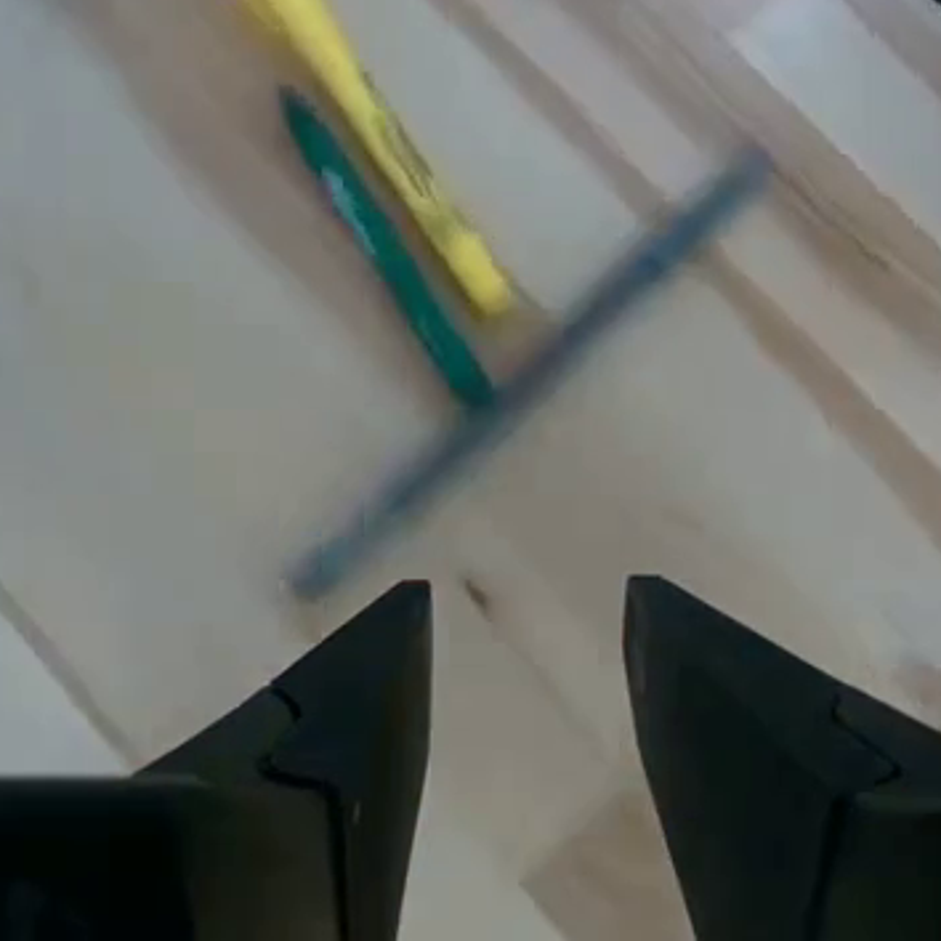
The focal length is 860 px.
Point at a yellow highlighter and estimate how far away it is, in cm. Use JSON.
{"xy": [370, 131], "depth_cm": 20.0}
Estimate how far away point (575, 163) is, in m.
0.21
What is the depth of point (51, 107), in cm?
20.6
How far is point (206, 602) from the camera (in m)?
0.18
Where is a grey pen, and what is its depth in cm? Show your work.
Location: (527, 370)
Endpoints: (300, 594), (763, 155)
Apparent span = √((763 - 300)² + (594 - 155)²) = 638 px
Physical span ≈ 15.6 cm
Depth = focal length × physical span / apparent span = 860 × 15.6 / 638 = 21.0 cm
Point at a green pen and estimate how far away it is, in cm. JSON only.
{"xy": [384, 251], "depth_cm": 19.8}
